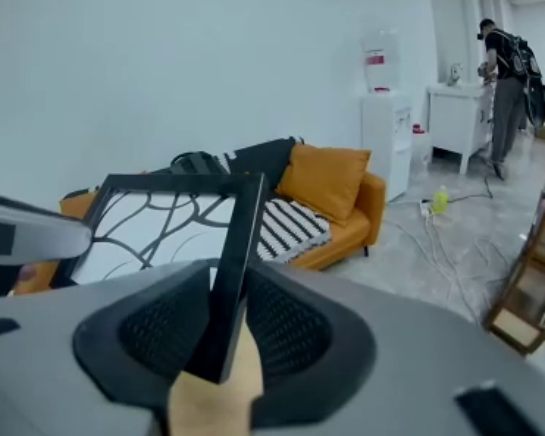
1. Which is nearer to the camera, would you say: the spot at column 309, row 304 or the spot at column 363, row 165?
spot at column 309, row 304
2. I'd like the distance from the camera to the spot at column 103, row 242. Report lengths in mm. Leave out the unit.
132
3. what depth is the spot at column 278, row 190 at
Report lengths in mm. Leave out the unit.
1367
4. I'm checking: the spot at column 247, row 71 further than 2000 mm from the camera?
no
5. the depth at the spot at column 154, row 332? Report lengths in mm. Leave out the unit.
76
